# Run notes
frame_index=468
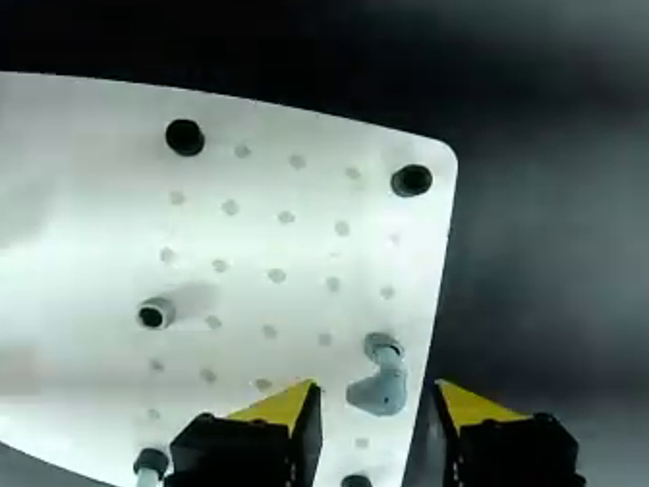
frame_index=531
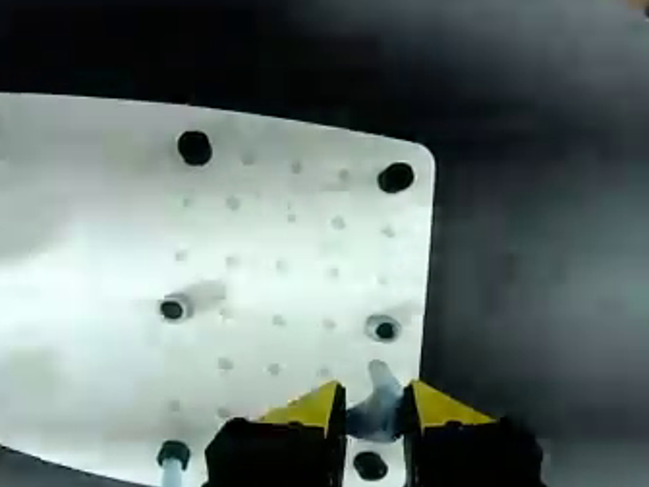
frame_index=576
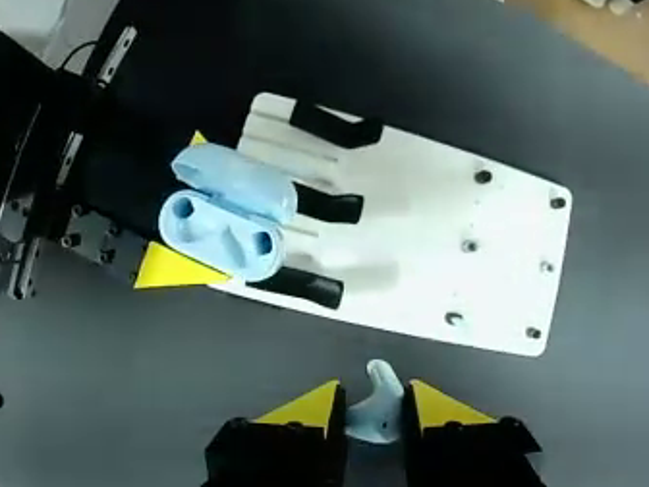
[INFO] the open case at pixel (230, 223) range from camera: 6 inches
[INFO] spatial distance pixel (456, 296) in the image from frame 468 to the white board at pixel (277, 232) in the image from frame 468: 3 inches
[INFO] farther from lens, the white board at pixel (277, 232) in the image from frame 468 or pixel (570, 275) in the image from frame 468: Pixel (570, 275) in the image from frame 468
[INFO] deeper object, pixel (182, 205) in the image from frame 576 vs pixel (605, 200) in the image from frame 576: Pixel (605, 200) in the image from frame 576
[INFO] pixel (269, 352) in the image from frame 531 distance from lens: 6 inches
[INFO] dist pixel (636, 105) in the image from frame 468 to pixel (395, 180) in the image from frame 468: 6 inches
